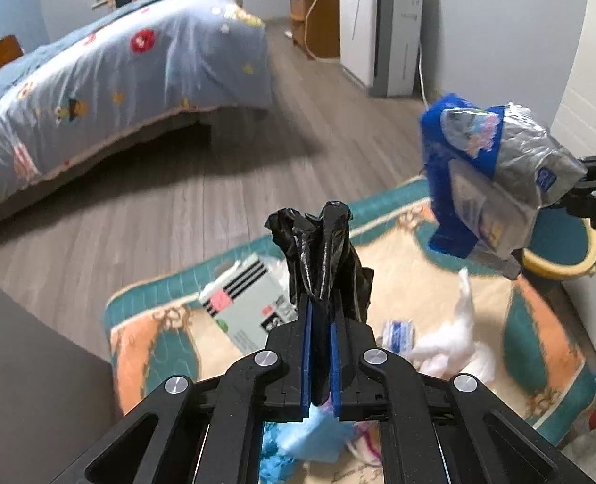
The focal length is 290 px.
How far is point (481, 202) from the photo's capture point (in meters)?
0.13

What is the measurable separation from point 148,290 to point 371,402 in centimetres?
34.8

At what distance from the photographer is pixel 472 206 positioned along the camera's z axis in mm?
137

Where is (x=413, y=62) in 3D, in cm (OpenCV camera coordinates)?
(48.5, -77.7, 100.7)

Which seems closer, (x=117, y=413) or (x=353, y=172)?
(x=117, y=413)

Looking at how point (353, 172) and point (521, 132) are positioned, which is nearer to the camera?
point (521, 132)

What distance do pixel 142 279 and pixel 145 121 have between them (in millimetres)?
466

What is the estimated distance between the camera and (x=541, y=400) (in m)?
0.20

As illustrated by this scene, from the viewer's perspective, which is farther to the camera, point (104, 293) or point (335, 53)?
point (335, 53)

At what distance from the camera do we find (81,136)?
704 mm

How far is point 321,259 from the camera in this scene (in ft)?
0.39

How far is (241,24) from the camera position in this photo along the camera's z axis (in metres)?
0.62

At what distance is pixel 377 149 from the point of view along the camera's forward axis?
0.88 m

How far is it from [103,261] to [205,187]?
38.2 centimetres

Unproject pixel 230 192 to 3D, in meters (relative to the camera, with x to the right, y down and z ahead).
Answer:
(-0.193, -0.137, 0.802)

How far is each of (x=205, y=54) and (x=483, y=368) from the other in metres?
0.87

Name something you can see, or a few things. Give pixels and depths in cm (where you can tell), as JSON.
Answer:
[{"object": "small blue-white wrapper", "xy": [400, 332]}, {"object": "patterned rug", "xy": [151, 342], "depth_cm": 29.8}, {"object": "white cabinet", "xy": [383, 26], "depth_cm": 87.1}, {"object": "white tissue wad", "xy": [452, 332]}, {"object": "bed", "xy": [101, 77], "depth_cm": 61.5}, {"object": "black plastic bag", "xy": [321, 253]}]

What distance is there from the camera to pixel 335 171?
82.2 centimetres
